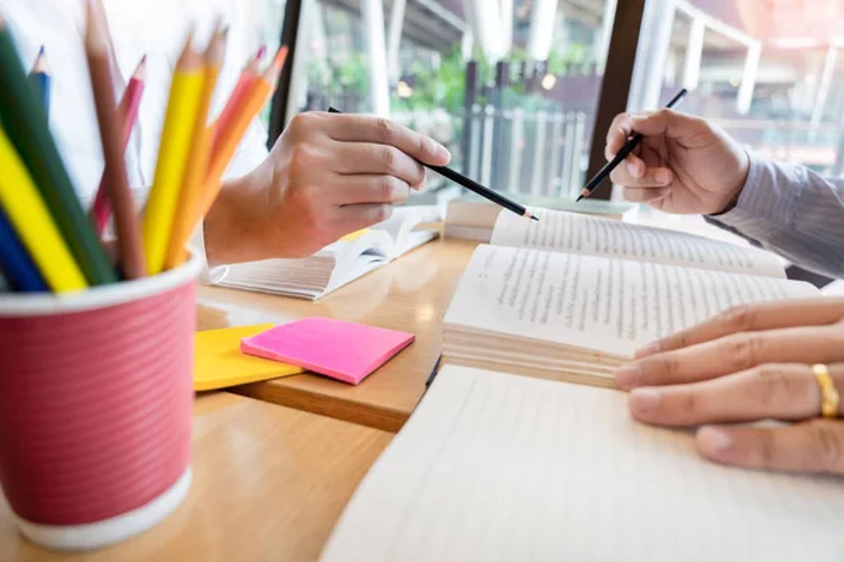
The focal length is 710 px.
<question>Measure the straight-line distance from the yellow pencil seen at 196,158 to the book page seen at 597,297.
[1] 55 cm
[2] 27 cm</question>
<answer>[2] 27 cm</answer>
<question>Compare the black pencil seen at 474,186 with the book page seen at 597,297 and say which is bigger.
[1] the black pencil
[2] the book page</question>
<answer>[2] the book page</answer>
<question>Do you think the book page seen at 597,297 or the white notebook seen at 336,259 is closer to the camera?
[1] the book page
[2] the white notebook</question>
<answer>[1] the book page</answer>
<question>Which object, the colored pencil seen at 172,158 or the black pencil seen at 474,186, has more distance to the camera?
[1] the black pencil
[2] the colored pencil</question>
<answer>[1] the black pencil</answer>
<question>Checking: how far is the colored pencil seen at 172,158 from the open book seen at 595,294?
[1] 14 cm
[2] 28 cm
[3] 57 cm</question>
<answer>[2] 28 cm</answer>
<question>what depth is the open book seen at 595,294 at
[1] 44 cm
[2] 23 cm</question>
<answer>[1] 44 cm</answer>
